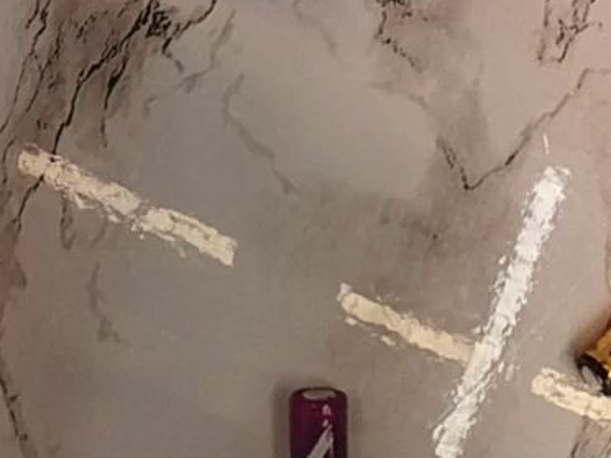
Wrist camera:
Tell me how far into the scene point (580,143) sits, measured from the camera.
A. 4.0 inches
B. 2.1 inches
C. 7.3 inches
Answer: A
Point (59,345) — depth?
A. 1.3 inches
B. 3.8 inches
C. 2.2 inches
Answer: B
Looking at this photo, what's the depth of point (155,5)?
A. 3.9 inches
B. 2.5 inches
Answer: A
